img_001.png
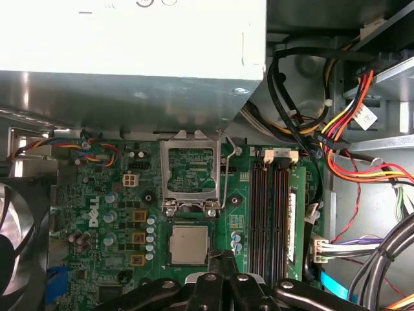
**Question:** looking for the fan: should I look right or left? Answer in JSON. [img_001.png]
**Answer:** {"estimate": "left"}

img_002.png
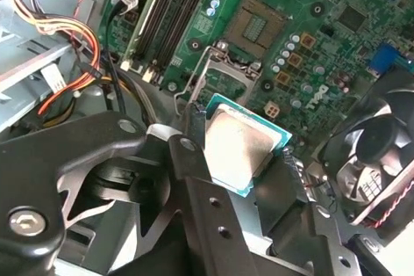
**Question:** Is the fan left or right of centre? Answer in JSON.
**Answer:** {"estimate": "right"}

